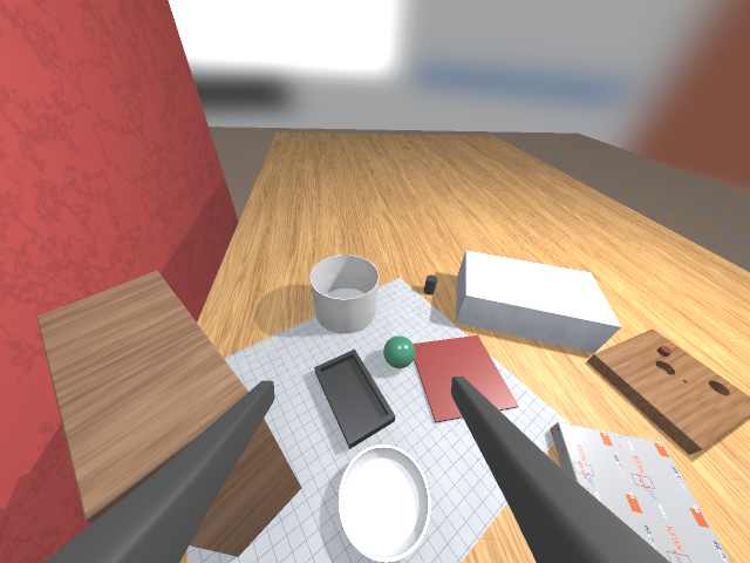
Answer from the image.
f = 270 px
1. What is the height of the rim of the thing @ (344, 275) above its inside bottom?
7.2 cm.
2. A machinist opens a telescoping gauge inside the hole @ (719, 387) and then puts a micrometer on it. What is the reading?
2.1 cm.
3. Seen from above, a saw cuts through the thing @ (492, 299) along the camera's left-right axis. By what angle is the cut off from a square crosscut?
78 deg.
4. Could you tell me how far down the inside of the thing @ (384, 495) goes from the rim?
1.3 cm.
